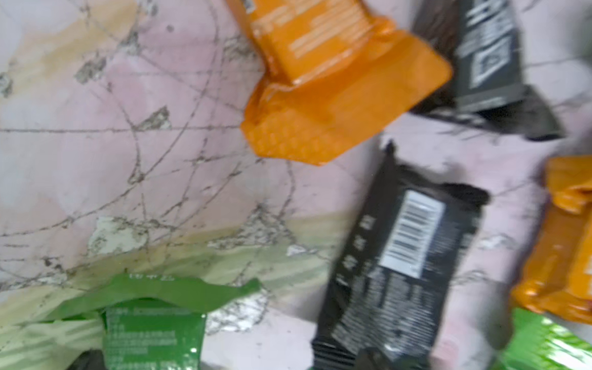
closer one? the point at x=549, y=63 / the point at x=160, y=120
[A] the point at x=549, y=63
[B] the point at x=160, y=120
B

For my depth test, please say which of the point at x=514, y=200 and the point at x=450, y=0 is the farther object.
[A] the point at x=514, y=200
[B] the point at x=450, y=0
A

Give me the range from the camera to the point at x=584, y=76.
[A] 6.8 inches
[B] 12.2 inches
A

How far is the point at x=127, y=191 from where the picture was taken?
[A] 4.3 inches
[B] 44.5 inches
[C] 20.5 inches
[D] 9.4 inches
A

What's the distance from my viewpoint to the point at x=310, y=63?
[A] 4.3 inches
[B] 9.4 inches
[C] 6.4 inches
A

